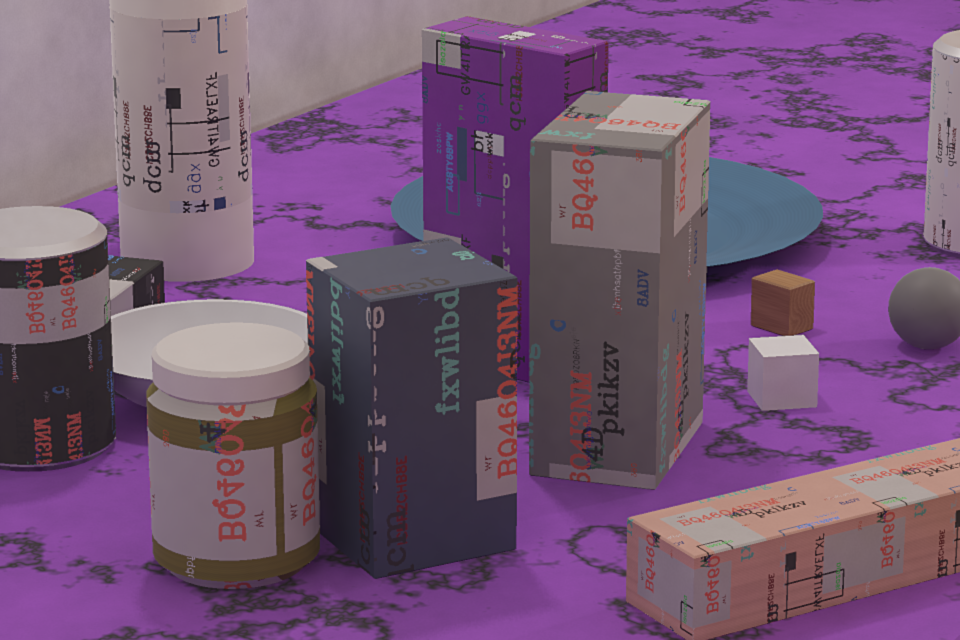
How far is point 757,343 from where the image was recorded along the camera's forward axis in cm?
146.5

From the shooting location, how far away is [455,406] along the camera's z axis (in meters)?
1.255

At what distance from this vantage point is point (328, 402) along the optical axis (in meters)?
1.276

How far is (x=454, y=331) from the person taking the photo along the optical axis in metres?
1.244

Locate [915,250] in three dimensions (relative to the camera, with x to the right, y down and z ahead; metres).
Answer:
(0.252, -0.040, 1.704)

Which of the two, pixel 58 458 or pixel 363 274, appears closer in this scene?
pixel 363 274

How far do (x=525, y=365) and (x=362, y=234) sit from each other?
271 millimetres

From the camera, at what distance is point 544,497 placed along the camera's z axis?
1349mm

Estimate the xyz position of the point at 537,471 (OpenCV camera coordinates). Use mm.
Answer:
(27, 71, 1372)

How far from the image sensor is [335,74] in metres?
2.122

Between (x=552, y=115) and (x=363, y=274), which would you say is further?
(x=552, y=115)

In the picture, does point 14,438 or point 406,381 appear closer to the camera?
point 406,381

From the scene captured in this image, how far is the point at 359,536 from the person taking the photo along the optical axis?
1.268 metres

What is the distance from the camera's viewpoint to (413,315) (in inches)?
48.51

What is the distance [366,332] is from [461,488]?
0.088 m

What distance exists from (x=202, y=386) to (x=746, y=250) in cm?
51.8

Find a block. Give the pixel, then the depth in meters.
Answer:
[782, 303], 1.555 meters

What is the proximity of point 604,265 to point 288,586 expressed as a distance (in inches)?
8.21
